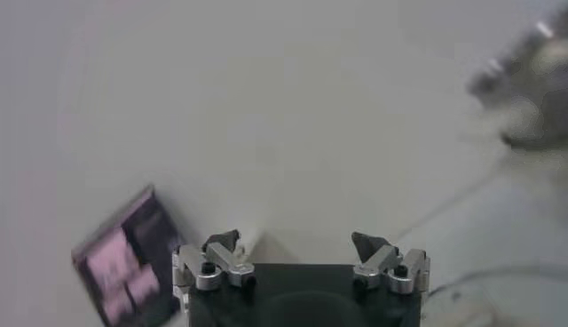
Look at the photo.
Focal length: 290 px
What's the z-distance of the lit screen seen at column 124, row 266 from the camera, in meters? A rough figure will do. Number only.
0.76
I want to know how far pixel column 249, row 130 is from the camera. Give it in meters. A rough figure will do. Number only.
0.70
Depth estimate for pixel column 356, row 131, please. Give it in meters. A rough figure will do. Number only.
0.65
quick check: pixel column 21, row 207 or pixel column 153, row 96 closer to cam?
pixel column 153, row 96
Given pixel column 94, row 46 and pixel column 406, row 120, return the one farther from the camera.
pixel column 94, row 46
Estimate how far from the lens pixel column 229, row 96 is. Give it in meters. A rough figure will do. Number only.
0.70
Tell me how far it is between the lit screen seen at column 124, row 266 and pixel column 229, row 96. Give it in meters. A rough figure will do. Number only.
0.52
